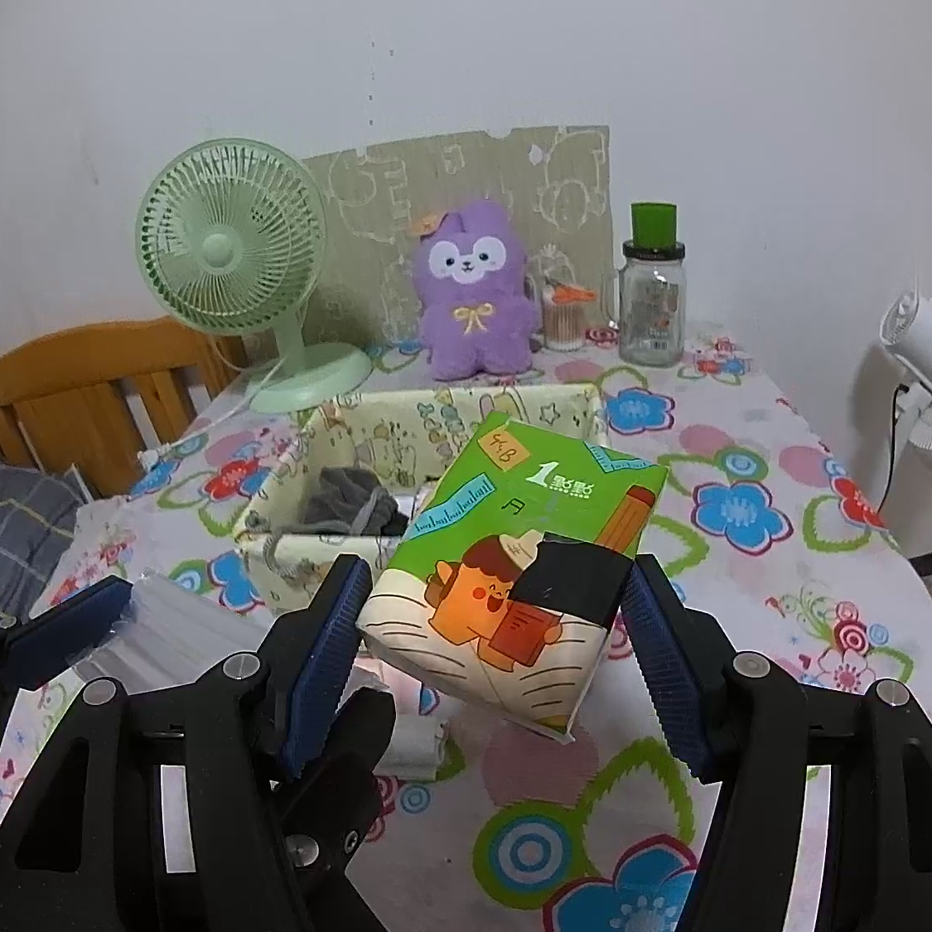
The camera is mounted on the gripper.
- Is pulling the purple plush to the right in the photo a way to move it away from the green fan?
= yes
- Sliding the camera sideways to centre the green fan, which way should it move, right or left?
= left
